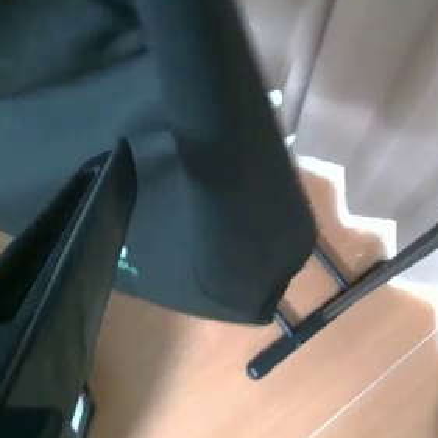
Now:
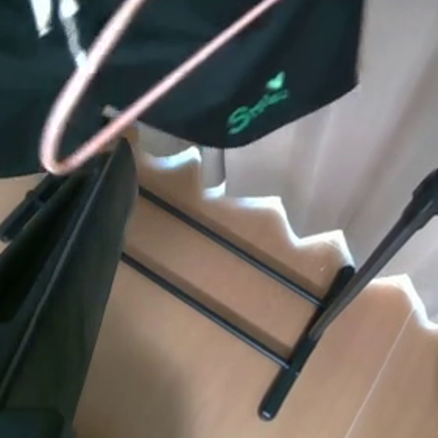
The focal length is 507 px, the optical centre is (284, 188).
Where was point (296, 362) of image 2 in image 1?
[301, 334]
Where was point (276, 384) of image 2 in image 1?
[274, 347]
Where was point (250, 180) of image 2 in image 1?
[320, 139]
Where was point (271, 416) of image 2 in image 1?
[259, 376]
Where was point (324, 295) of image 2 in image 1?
[353, 280]
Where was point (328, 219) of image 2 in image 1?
[386, 203]
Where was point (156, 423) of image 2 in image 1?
[149, 337]
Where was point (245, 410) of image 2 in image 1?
[234, 361]
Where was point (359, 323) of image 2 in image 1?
[377, 321]
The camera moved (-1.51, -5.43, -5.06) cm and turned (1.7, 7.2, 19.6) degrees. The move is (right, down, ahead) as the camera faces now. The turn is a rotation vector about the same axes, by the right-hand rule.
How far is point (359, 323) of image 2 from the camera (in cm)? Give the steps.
Match in image 1: (377, 321)
Lens distortion: small
Corrected for the turn = (377, 321) rotated by (-1.7, -7.2, -19.6) degrees = (355, 306)
Parallax in y = 306 - 323 = -17 px
Pixels from centre = 306 - 188 = 118 px
Depth = (focal length * move down - pixels from centre * move ahead) / parallax = (507 * (-5.43) - 118 * (-5.06)) / (-17) = (-2753.01 - (-597.08)) / (-17) = -2155.93 / (-17) = 126.8 cm
